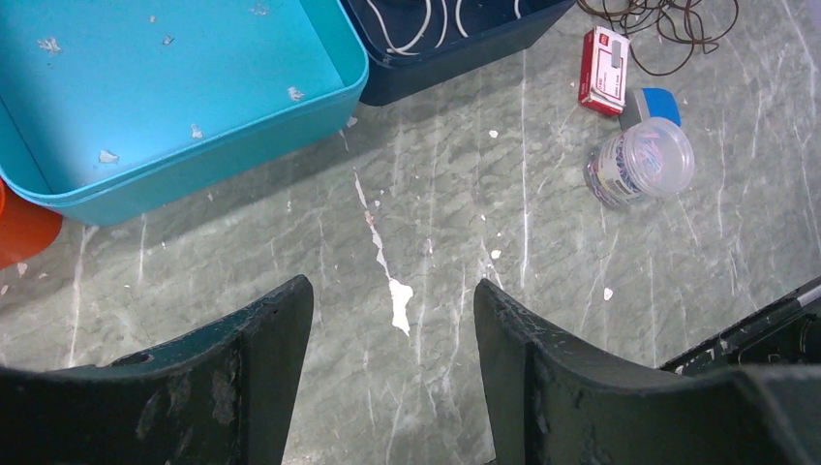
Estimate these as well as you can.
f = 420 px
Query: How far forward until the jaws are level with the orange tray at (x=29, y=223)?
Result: 52 mm
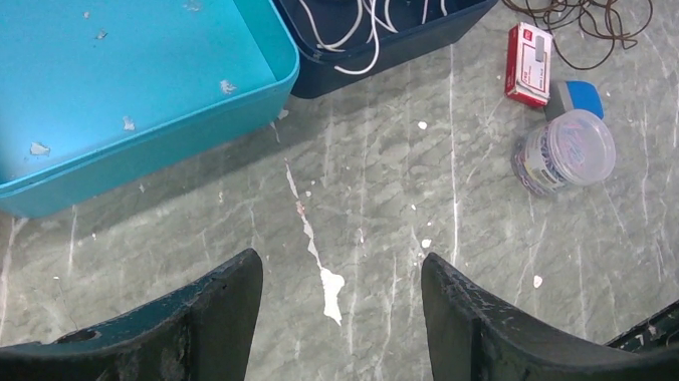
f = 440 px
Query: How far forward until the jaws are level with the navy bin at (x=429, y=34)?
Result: 218 mm
